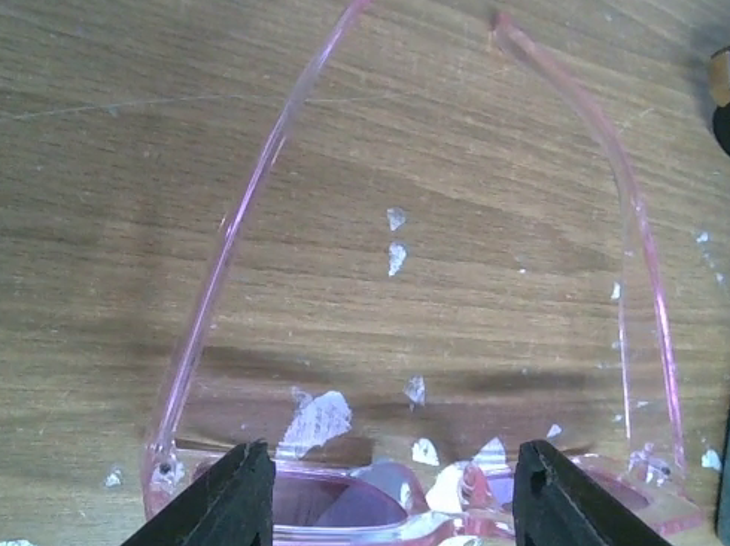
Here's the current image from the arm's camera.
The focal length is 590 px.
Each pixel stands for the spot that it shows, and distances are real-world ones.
The Euclidean distance from the spot at pixel (595, 171) to the spot at pixel (194, 286) measures 5.2 in.
Seen from the camera, the spot at pixel (525, 258) lies at a depth of 7.1 in.
From the viewpoint of this photo, the spot at pixel (55, 237) is 5.3 in away.
Looking through the camera, the spot at pixel (565, 375) is about 7.5 in away.
Between the spot at pixel (595, 171) and the spot at pixel (146, 234), the object deeper in the scene is the spot at pixel (595, 171).
The estimated depth of the spot at pixel (194, 286) from the camera is 5.7 in.
The photo places the spot at pixel (663, 470) at a depth of 6.7 in.
The estimated distance from the spot at pixel (525, 258) to the spot at pixel (146, 234) is 4.3 in.
